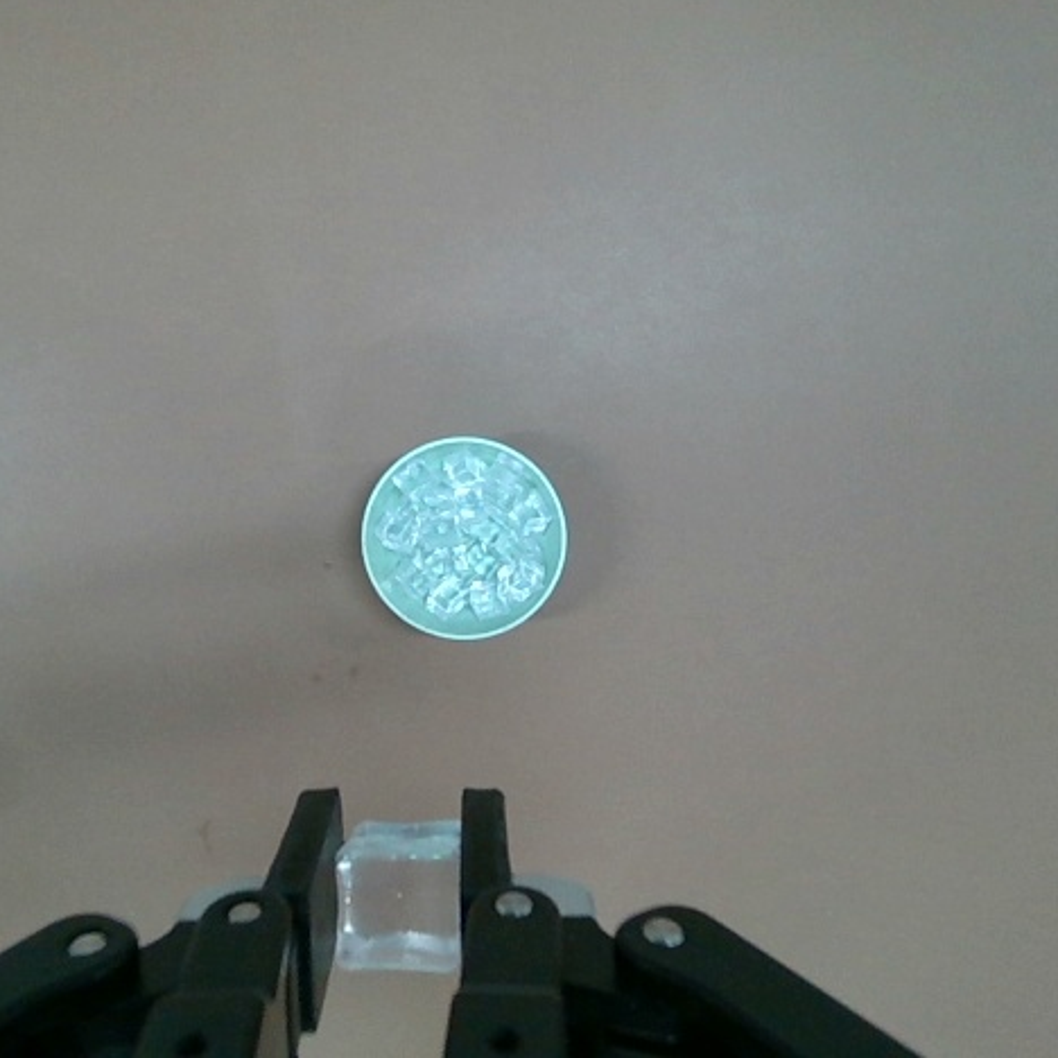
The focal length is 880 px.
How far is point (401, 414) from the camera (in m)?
0.617
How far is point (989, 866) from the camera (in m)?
0.652
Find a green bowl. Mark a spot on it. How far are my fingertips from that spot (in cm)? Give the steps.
Where the fingertips would meet: at (399, 837), depth ≈ 16.4 cm
Green bowl: at (464, 627), depth ≈ 59.7 cm
Forward = object depth - fingertip depth = 59.7 - 16.4 = 43.3 cm
Right of the fingertips ≈ 1.6 cm
Down from the fingertips ≈ 1.4 cm
Total distance = √(forward² + right² + down²) = √(43.3² + 1.6² + 1.4²) = 43.4 cm
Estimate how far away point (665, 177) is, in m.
0.588
